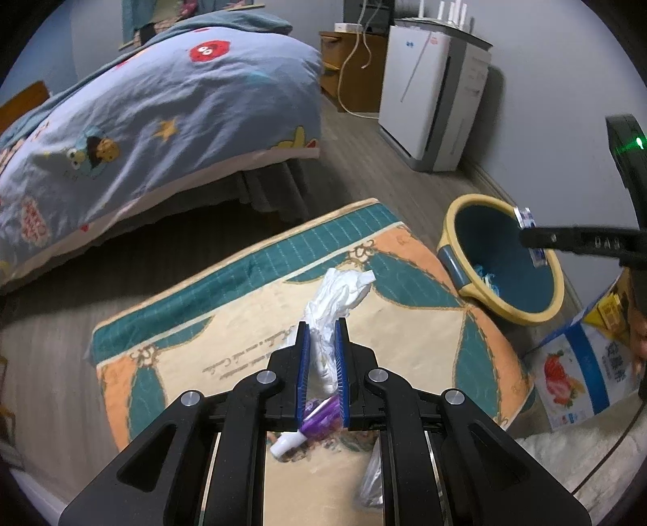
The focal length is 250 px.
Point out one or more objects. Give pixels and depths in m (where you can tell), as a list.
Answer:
- bin (473,202): 0.384 m
- clear wrapper (370,482)
- blue cartoon quilt (154,121): 0.308 m
- white appliance (433,93): 0.614 m
- purple bottle (318,421): 0.200 m
- rug (251,324): 0.278 m

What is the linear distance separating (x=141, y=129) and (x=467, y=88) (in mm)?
940

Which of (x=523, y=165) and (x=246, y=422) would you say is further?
(x=523, y=165)

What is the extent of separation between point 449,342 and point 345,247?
18.9cm

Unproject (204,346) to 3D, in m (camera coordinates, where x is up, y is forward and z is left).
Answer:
(-0.092, 0.259, 0.140)

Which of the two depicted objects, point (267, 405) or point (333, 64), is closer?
point (267, 405)

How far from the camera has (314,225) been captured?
363 millimetres

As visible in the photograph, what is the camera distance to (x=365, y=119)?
116.7cm

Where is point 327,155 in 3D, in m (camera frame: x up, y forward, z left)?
(0.441, 0.909, -0.013)

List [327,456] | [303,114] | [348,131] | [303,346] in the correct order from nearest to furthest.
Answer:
[303,346]
[327,456]
[303,114]
[348,131]

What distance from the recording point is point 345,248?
343 millimetres

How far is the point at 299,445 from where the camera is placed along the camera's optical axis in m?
0.204

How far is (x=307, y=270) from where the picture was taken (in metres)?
0.322

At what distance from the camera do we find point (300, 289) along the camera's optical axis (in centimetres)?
30.6

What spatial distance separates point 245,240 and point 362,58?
1.105 metres

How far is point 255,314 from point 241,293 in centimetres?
3.5

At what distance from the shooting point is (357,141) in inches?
39.22

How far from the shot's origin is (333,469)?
0.188 metres
